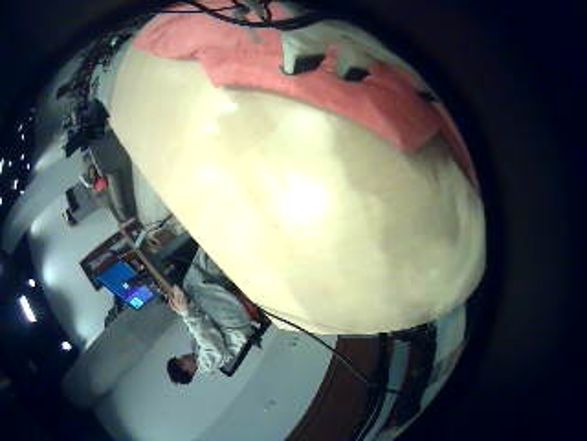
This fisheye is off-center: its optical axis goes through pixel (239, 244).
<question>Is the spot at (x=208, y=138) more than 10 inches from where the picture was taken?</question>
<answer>no</answer>
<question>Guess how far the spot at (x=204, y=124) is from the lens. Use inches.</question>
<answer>Its depth is about 4.4 inches.</answer>
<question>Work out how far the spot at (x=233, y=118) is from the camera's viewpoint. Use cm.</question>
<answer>Around 9.5 centimeters.</answer>
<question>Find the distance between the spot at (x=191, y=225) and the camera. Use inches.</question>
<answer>I'd say 9.9 inches.</answer>
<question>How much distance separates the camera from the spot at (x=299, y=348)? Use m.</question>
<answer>Looks like 1.238 meters.</answer>
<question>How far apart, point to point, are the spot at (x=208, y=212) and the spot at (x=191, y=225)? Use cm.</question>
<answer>6.9 centimeters or so.</answer>
